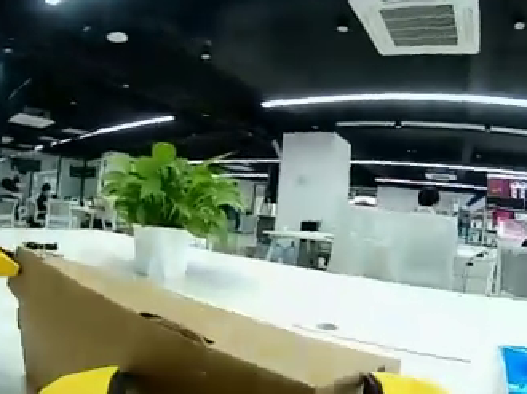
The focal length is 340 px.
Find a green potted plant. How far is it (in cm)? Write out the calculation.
Pixel: (171, 198)
Edge pixels: (131, 224), (235, 182)
Span in the image = sqrt((235 - 131)^2 + (224 - 182)^2) = 112 px
True span ≈ 28.1 cm
Distance = focal length * true span / span in the image = 340 * 28.1 / 112 = 85.3 cm
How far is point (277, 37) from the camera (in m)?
2.841
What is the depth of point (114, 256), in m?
1.030
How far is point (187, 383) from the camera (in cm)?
10.2
